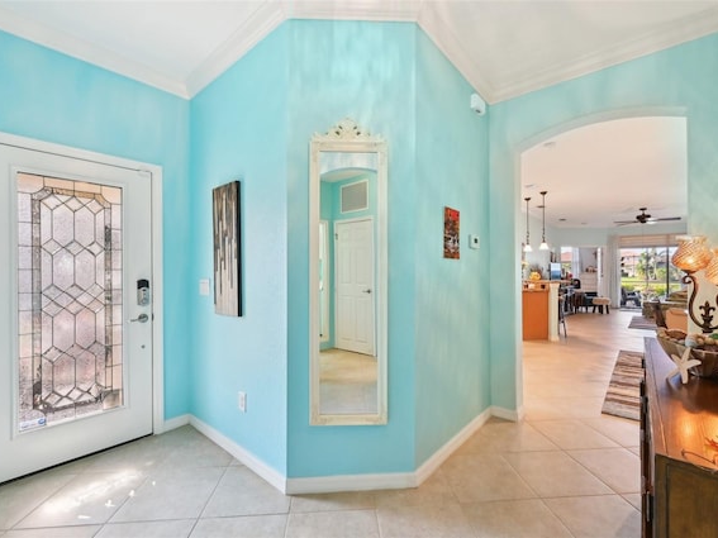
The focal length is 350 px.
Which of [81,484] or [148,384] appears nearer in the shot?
[81,484]

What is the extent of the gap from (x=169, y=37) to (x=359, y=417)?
2.76 metres

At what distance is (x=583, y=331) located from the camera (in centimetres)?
730

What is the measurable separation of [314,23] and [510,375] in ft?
9.87

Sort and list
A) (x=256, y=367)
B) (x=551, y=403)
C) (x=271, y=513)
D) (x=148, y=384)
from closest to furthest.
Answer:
(x=271, y=513) → (x=256, y=367) → (x=148, y=384) → (x=551, y=403)

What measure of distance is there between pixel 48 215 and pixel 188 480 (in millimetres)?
1936

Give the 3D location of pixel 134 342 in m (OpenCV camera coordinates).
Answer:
(-1.71, 0.56, 2.64)

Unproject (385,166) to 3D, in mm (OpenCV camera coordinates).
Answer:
(160, -614, 2076)

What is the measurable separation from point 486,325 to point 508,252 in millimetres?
670

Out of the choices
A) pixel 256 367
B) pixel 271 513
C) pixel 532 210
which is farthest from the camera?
pixel 532 210

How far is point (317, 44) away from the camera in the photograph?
6.69 ft

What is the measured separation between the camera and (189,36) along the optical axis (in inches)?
91.0

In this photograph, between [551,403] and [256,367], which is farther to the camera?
[551,403]

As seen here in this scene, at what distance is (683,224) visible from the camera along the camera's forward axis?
392 inches

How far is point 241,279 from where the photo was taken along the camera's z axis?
2.39 m

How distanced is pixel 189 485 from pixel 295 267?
1.48 metres

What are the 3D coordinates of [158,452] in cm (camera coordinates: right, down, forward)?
(-143, 131, 248)

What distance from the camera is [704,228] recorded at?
214 cm

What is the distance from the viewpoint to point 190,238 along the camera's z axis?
2918mm

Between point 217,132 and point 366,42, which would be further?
point 217,132

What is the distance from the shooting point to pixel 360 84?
6.77ft

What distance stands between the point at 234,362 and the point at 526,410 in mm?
2615

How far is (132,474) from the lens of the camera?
221 cm
